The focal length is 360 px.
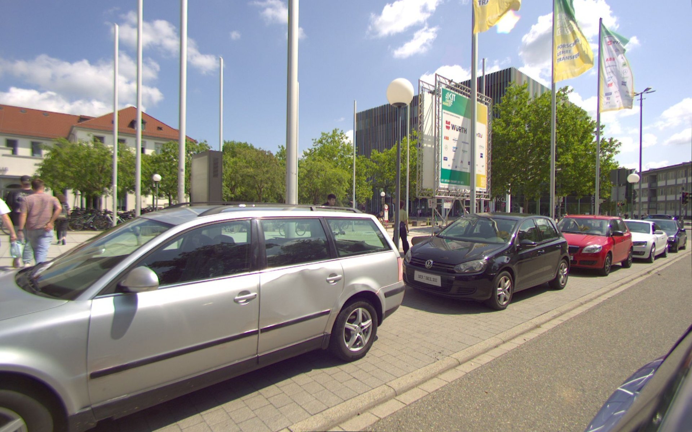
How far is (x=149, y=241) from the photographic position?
7.94ft

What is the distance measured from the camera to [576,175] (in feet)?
86.8

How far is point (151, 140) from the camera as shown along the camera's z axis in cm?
5242

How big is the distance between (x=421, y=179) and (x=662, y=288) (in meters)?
6.18

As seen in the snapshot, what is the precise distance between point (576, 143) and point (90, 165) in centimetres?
3212

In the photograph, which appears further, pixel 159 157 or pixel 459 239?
pixel 159 157

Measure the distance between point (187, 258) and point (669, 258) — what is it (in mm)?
16494

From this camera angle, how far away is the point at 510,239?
599 cm

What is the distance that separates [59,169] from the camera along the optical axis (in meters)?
19.2

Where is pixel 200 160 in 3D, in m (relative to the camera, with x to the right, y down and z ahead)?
(-9.32, -3.27, 23.65)

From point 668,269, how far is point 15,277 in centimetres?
1407

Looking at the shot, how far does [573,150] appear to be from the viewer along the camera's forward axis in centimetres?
2659

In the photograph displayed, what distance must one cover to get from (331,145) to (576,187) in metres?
28.4

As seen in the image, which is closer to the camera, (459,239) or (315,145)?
(459,239)

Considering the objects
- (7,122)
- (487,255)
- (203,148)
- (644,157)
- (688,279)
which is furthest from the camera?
(7,122)

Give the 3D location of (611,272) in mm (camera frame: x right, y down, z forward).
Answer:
(7056, 1517, 9342)

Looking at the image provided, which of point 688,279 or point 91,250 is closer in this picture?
point 91,250

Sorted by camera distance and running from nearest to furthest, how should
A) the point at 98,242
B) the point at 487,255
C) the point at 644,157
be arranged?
the point at 98,242, the point at 487,255, the point at 644,157

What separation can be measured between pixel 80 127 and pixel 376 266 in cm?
5268

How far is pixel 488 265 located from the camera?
5414 mm

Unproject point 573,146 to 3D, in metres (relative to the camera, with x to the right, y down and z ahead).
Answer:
(17.39, -4.71, 26.80)

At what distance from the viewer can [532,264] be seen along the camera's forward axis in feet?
20.4

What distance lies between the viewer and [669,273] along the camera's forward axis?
9628 mm
